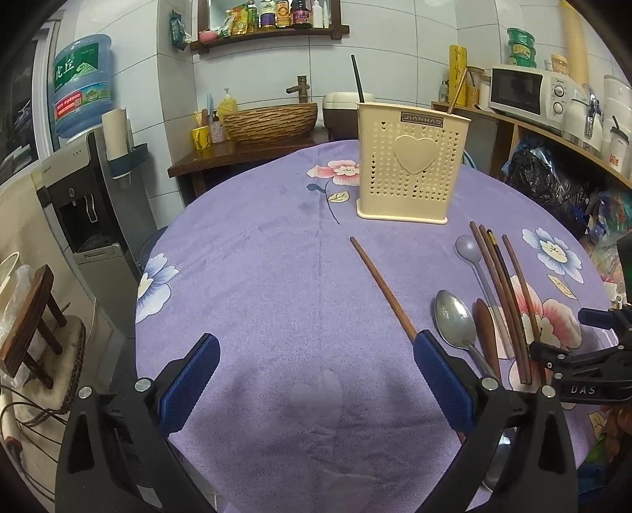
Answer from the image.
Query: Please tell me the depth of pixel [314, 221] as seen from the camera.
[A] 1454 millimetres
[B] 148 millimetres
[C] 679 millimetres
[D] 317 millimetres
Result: D
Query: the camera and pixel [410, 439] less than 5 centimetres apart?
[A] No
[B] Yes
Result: A
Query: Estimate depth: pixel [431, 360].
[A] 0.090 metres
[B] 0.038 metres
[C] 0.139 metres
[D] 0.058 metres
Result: A
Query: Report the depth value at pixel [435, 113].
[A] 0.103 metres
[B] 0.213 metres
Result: B
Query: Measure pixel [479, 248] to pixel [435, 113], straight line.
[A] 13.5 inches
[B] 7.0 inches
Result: B
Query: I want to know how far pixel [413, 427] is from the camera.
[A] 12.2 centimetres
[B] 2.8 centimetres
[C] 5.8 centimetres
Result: A
